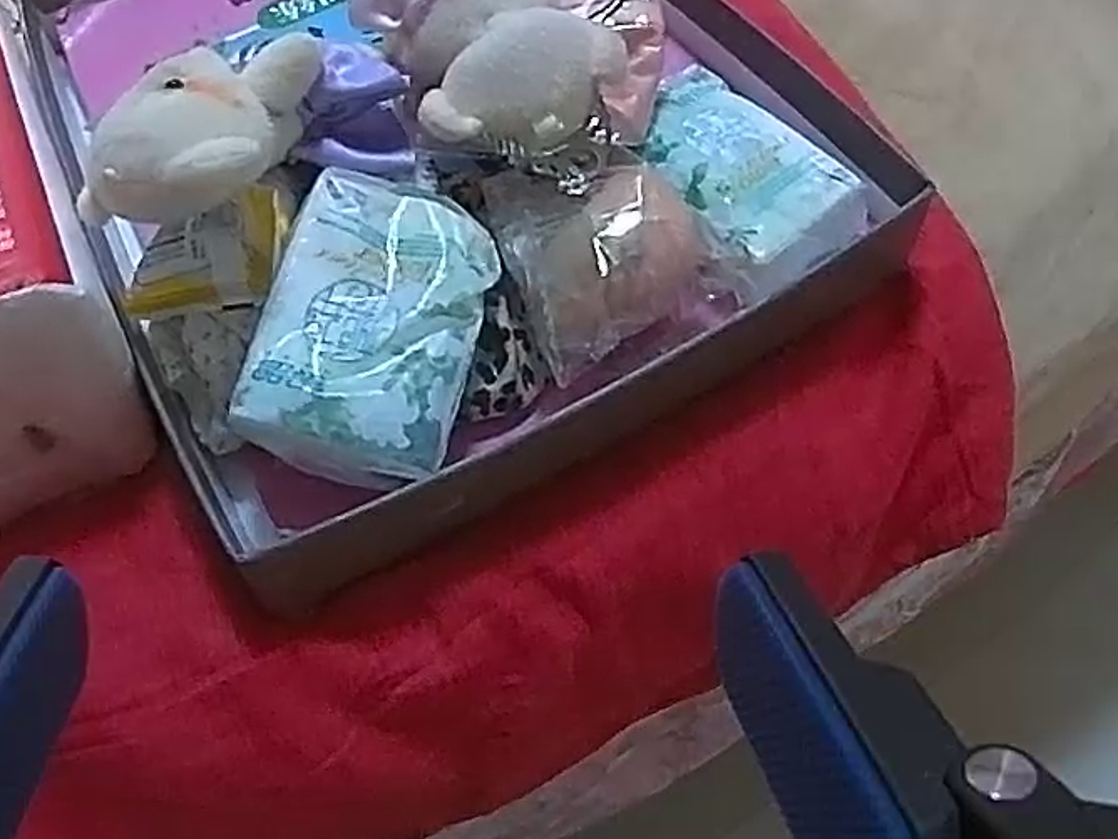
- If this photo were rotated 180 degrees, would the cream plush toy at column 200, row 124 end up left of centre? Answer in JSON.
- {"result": "no"}
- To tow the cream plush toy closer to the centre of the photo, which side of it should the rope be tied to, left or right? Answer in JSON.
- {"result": "right"}
